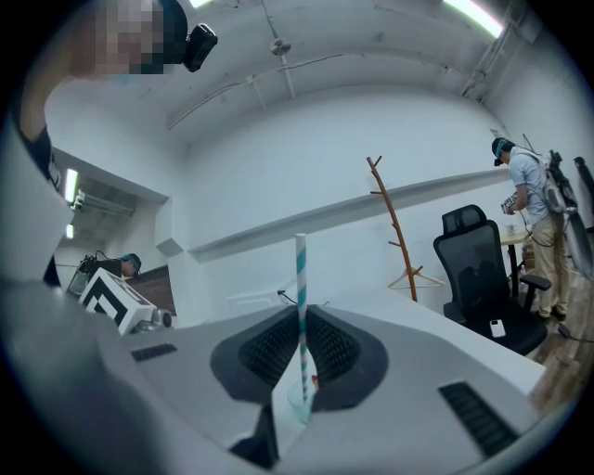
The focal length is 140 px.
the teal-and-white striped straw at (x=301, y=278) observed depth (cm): 10.0
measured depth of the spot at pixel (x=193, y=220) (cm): 128.8
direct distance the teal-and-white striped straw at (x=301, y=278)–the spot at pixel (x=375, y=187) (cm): 116.1
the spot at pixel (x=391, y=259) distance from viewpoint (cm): 103.8
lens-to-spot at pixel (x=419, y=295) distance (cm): 89.3
